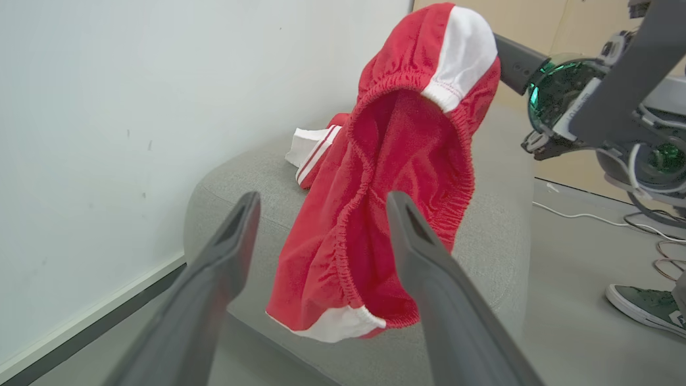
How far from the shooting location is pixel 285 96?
85.5cm

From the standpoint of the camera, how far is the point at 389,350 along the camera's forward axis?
0.41m

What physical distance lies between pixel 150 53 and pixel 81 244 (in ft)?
1.14

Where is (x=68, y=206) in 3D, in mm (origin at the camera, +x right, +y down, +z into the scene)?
(-438, 22, 469)

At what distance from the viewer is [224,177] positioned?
0.53 meters

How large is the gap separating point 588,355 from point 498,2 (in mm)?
1180

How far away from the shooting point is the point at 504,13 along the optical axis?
47.58 inches

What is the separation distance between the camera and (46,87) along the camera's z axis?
0.40 metres

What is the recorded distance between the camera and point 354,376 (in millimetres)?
458

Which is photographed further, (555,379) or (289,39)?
(289,39)

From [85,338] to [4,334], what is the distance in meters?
0.13

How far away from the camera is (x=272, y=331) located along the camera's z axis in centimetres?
50.3

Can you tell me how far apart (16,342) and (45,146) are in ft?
1.08

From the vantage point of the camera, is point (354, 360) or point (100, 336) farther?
point (100, 336)

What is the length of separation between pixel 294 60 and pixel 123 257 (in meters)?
0.62

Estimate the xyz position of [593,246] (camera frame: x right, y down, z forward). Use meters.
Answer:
(0.825, 0.176, 1.075)

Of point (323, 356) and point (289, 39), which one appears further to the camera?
point (289, 39)

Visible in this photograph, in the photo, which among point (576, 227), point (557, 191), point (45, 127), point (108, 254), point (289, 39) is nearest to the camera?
point (45, 127)

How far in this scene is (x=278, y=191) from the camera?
49.8 cm

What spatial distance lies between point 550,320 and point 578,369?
0.13 meters

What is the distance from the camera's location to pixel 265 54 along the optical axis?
2.422 feet

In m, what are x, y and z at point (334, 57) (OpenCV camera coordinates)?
(-0.026, -0.423, 0.989)

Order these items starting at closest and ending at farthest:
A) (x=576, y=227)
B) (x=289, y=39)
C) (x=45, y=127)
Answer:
(x=45, y=127)
(x=289, y=39)
(x=576, y=227)
